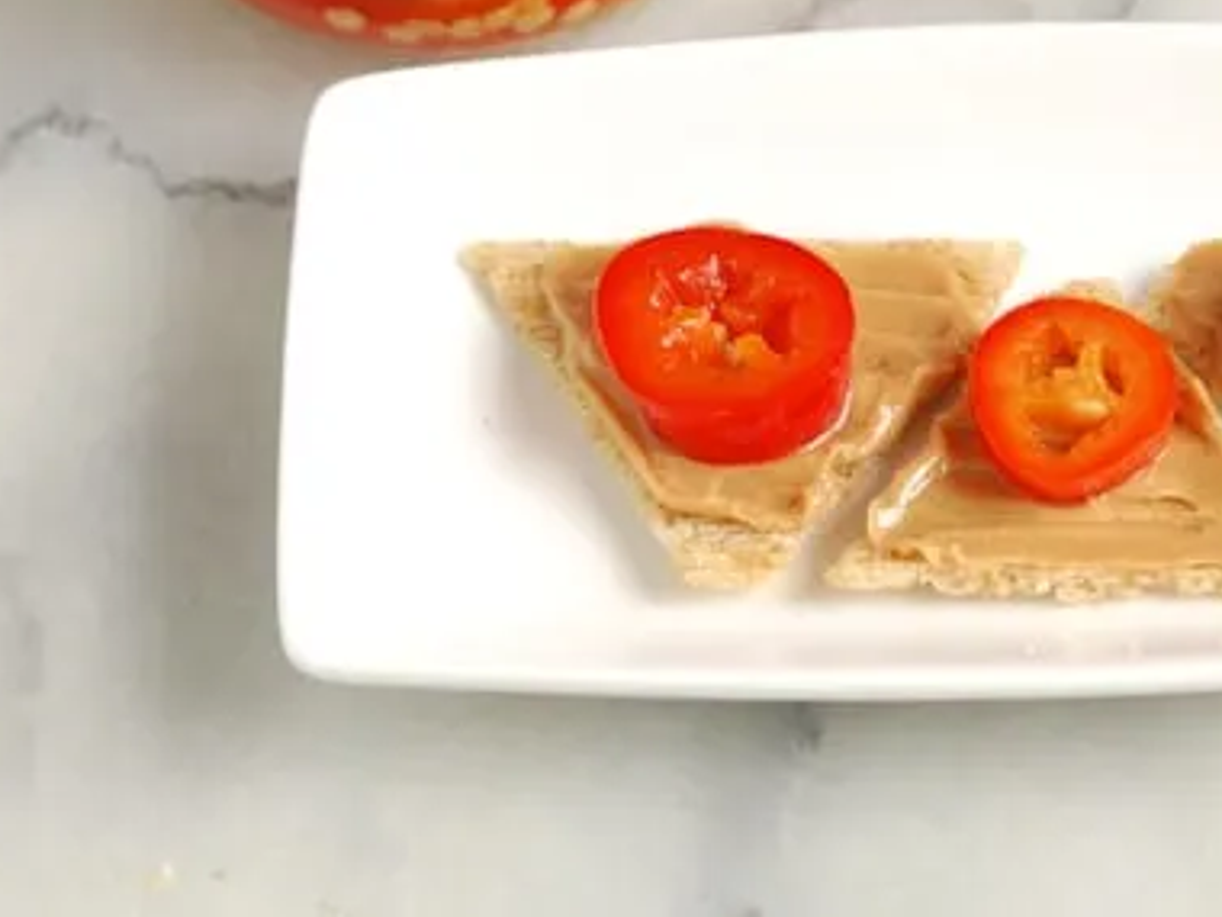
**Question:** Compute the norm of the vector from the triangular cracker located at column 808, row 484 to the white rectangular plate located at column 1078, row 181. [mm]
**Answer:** 47

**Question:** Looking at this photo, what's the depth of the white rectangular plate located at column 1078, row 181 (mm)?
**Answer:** 663

